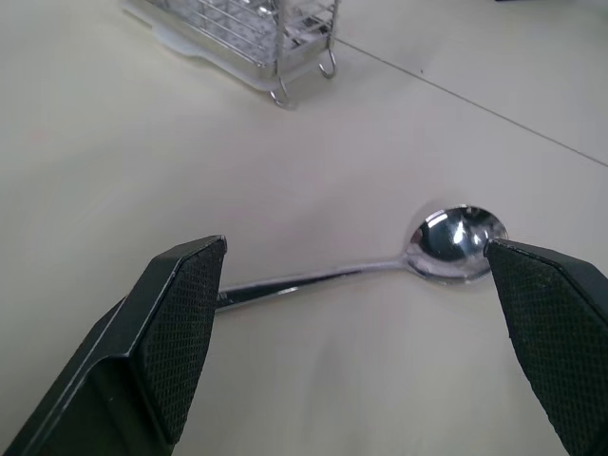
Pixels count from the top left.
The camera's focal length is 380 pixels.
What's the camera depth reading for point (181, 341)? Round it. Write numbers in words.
Seven centimetres
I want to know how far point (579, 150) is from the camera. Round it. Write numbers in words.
Twenty-eight centimetres
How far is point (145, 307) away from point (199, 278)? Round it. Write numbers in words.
Two centimetres
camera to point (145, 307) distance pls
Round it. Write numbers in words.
Six centimetres
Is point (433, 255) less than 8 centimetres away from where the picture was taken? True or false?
False
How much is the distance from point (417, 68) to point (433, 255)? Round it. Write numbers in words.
Twenty centimetres
